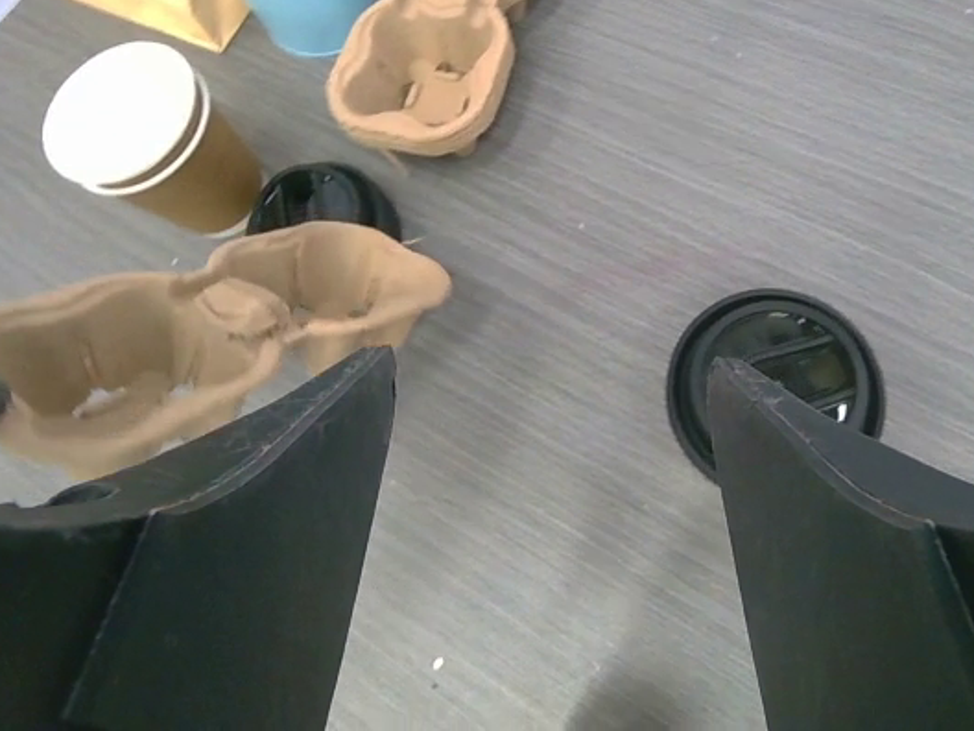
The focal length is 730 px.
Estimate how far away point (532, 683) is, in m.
0.36
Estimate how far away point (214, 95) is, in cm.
52.2
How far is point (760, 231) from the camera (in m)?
0.42
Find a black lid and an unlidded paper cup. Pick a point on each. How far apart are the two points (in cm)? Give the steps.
Black lid: at (323, 191), depth ~ 43.1 cm
Unlidded paper cup: at (135, 131), depth ~ 38.6 cm
Offset across the image ~ 9.1 cm
Depth offset = 43.1 - 38.6 = 4.5 cm
Total distance = sqrt(offset across the image**2 + depth offset**2) = sqrt(9.1**2 + 4.5**2) = 10.2 cm
